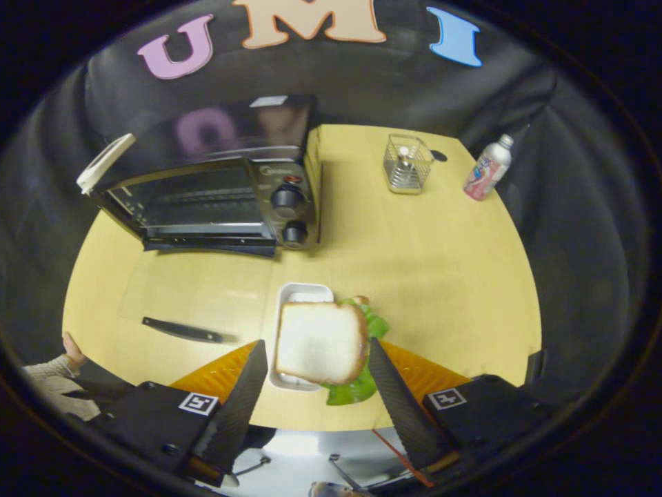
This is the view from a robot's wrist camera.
<question>Quick one: the spot at pixel [177, 137] or the spot at pixel [404, 186], which is farther out from the camera?</question>
<answer>The spot at pixel [404, 186]</answer>
<question>Quick one: the spot at pixel [271, 423] or the spot at pixel [148, 194], which is farther out from the camera?</question>
<answer>The spot at pixel [148, 194]</answer>
<question>Looking at this photo, what's the depth of the spot at pixel [290, 108]? Roughly is fine. Write numbers in words.</question>
<answer>Twenty-six centimetres</answer>
<question>If I'm looking through this camera, how far away is the spot at pixel [272, 305]? Roughly is fine. Write numbers in words.</question>
<answer>Thirty-two centimetres</answer>
<question>Straight-line distance, the spot at pixel [177, 137] to the spot at pixel [257, 112]? Roughly is fine. Write numbers in words.</question>
<answer>Thirteen centimetres</answer>
<question>Let me check the distance from the spot at pixel [404, 186] to the spot at pixel [148, 194]. Roughly is fine. Write numbers in words.</question>
<answer>Fifty centimetres</answer>
<question>Compute the depth of the spot at pixel [257, 112] in camera coordinates. Roughly is fine. Write numbers in words.</question>
<answer>Twenty-six centimetres</answer>
<question>The spot at pixel [271, 423] is how far from the spot at pixel [290, 108]? Roughly is fine. Write numbers in words.</question>
<answer>Fifty-two centimetres</answer>
